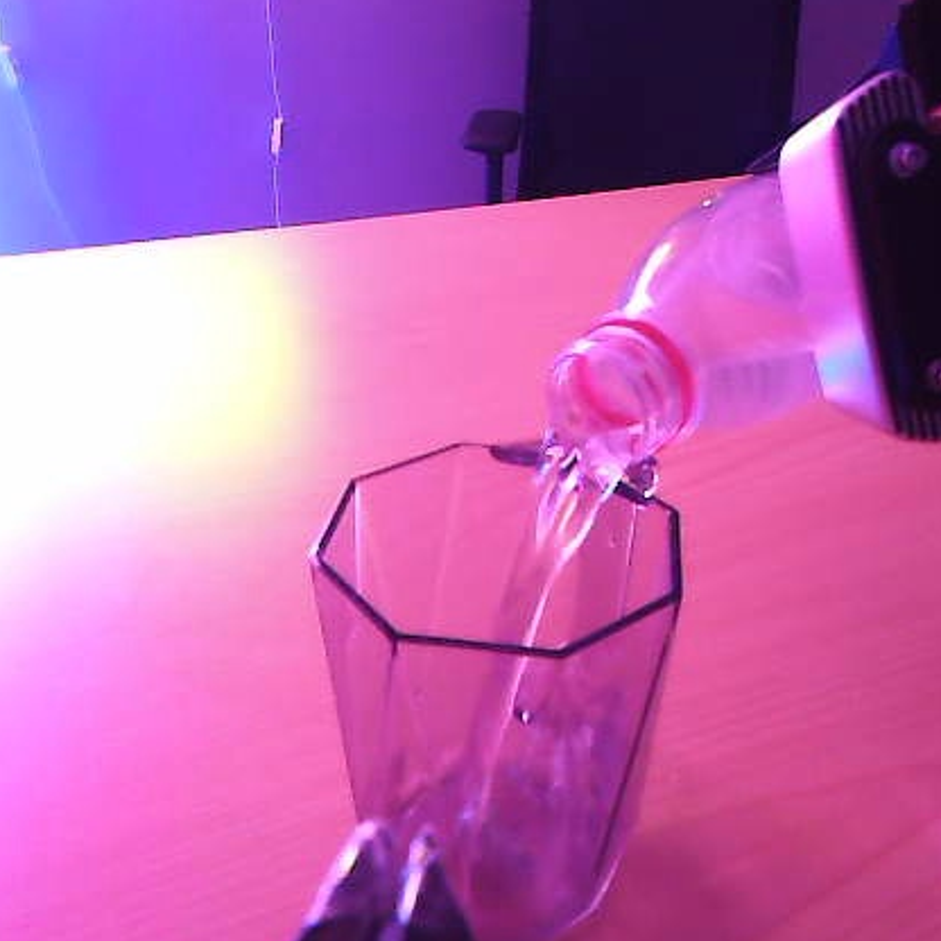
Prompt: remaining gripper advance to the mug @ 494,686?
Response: 8.7 cm

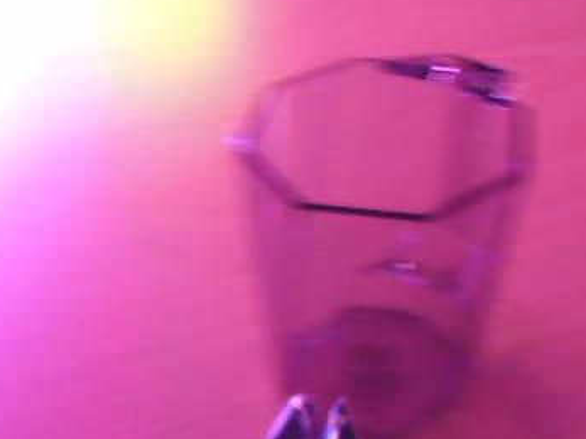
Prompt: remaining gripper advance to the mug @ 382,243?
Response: 8.5 cm

